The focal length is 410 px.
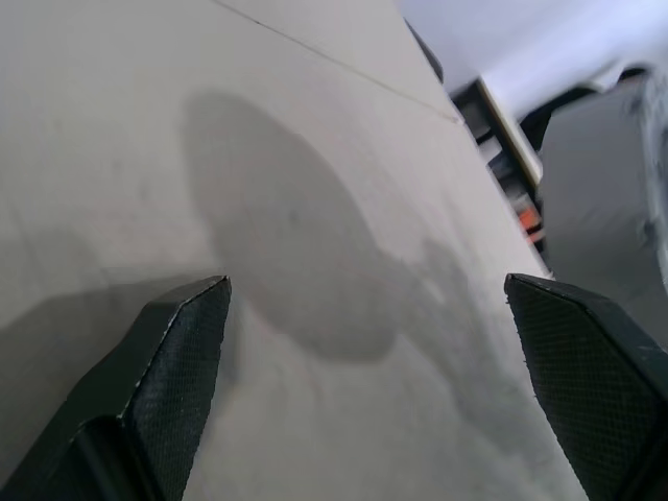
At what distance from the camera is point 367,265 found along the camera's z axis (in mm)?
184

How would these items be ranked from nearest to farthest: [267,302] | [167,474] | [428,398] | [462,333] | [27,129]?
[167,474] < [27,129] < [267,302] < [428,398] < [462,333]

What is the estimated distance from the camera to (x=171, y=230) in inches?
4.39

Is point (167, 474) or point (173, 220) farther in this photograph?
point (173, 220)

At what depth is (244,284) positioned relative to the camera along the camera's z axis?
12.2 centimetres

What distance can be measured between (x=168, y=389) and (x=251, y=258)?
67mm

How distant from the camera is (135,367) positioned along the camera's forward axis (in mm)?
61

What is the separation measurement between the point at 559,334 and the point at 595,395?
14 mm

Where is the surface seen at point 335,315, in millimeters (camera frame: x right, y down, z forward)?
(0, 23, 148)

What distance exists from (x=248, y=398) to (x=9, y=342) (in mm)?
52

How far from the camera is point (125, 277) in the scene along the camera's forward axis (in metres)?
0.095

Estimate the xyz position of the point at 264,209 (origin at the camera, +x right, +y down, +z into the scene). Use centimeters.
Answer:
(-2.5, -1.5, 14.6)

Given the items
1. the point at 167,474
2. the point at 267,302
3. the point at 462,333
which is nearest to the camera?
the point at 167,474

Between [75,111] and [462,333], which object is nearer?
[75,111]

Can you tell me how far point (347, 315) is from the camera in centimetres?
15.4

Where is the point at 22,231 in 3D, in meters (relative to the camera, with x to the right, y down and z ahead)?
(-0.063, -0.004, 0.083)

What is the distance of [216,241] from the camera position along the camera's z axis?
4.80 inches

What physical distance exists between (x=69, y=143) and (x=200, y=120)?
0.164ft

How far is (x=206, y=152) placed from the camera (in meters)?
0.137

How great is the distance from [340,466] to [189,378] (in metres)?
0.064

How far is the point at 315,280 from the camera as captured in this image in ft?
0.490

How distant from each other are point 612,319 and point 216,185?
11.2cm

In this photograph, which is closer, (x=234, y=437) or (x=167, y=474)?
(x=167, y=474)
